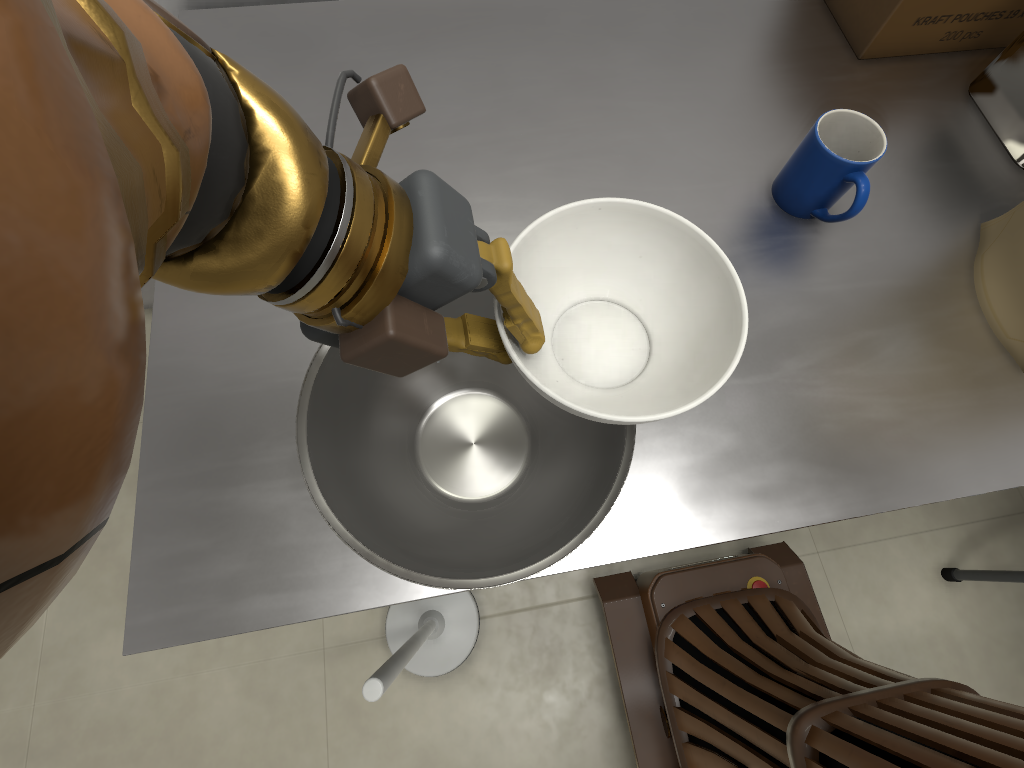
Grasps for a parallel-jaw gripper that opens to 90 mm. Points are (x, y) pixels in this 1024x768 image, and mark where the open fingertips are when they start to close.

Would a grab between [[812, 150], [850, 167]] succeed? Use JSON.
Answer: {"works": false, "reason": "too_narrow"}

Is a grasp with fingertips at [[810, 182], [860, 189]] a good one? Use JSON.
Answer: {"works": false, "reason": "slips"}

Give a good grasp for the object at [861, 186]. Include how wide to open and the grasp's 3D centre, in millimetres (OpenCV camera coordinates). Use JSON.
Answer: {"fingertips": [[793, 143], [869, 174]], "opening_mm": 90, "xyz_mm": [367, -259, 556]}

